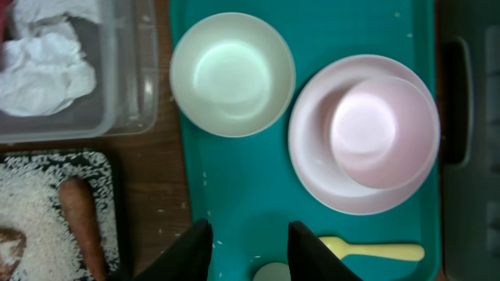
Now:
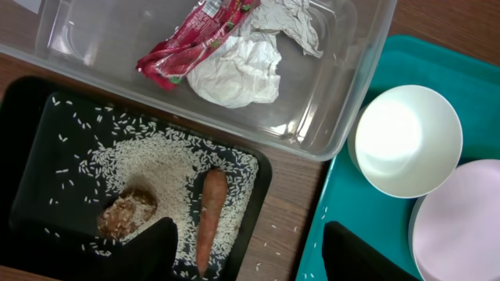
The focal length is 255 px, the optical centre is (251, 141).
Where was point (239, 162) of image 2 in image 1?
[96, 163]
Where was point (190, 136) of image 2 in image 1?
[34, 157]
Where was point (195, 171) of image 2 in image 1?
[55, 188]
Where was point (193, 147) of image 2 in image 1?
[42, 166]
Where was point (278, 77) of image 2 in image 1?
[83, 64]
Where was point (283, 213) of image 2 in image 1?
[165, 194]
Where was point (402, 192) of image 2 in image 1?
[261, 128]
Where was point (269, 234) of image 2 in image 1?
[160, 220]
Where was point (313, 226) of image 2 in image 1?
[194, 195]
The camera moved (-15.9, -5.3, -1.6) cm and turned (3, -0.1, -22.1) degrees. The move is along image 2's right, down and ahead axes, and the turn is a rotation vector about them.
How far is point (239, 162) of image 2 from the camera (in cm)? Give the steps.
Match in image 1: (96, 163)
Lens distortion: small
Without the rotation = (96, 163) rotated by (-3, 0.1, 22.1) degrees = (97, 116)
Shift in x = 97 - 239 = -142 px
Pixels from centre = 97 - 251 = -154 px
Depth = (focal length * move right - pixels from centre * move ahead) / shift = (255 * (-15.9) - (-154) * (-1.6)) / (-142) = (-4054.5 - 246.4) / (-142) = -4300.9 / (-142) = 30.3 cm
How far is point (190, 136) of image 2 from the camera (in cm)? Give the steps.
Match in image 1: (34, 157)
Lens distortion: small
Without the rotation = (34, 157) rotated by (-3, 0.1, 22.1) degrees = (43, 88)
Shift in x = 43 - 190 = -147 px
Pixels from centre = 43 - 251 = -208 px
Depth = (focal length * move right - pixels from centre * move ahead) / shift = (255 * (-15.9) - (-208) * (-1.6)) / (-147) = (-4054.5 - 332.8) / (-147) = -4387.3 / (-147) = 29.8 cm
